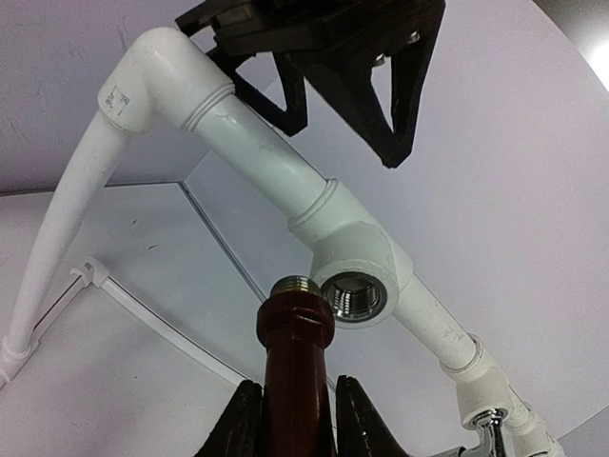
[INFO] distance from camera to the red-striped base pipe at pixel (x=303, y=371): No red-striped base pipe in this image
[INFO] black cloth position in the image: Black cloth not visible
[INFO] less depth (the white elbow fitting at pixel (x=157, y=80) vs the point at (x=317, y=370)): The point at (x=317, y=370)
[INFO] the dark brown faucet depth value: 87 mm
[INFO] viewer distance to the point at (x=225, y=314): 616 mm
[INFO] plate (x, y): Plate not found
